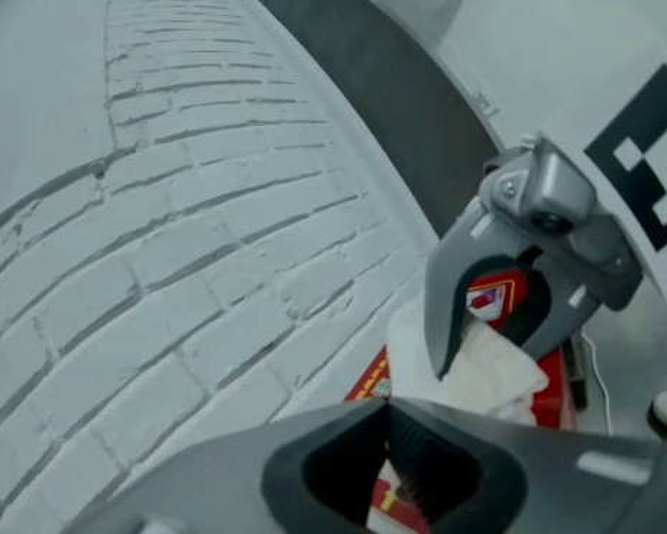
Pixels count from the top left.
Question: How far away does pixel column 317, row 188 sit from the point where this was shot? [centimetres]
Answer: 37

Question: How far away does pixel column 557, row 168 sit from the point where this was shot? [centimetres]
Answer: 5

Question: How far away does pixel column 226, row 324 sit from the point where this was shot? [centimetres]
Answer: 23

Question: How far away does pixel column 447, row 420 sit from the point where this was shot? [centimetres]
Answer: 7

